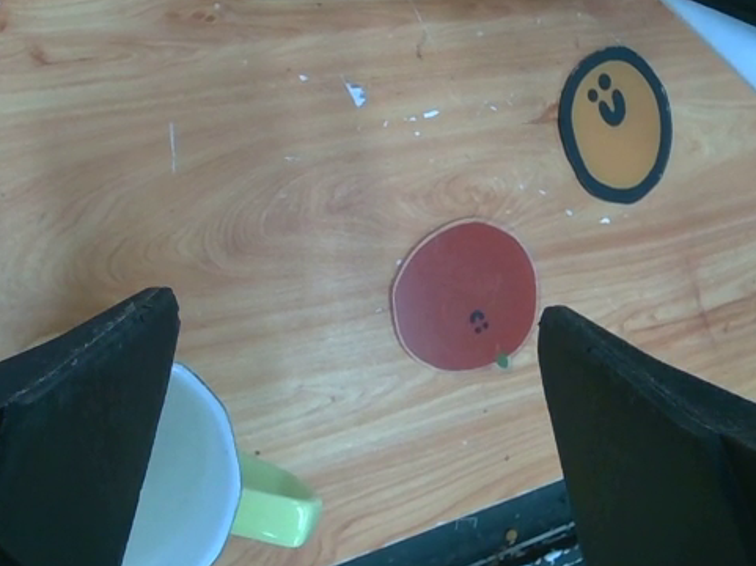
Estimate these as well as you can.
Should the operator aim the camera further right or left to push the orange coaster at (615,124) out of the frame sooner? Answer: left
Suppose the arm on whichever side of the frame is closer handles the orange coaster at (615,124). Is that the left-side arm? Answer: no
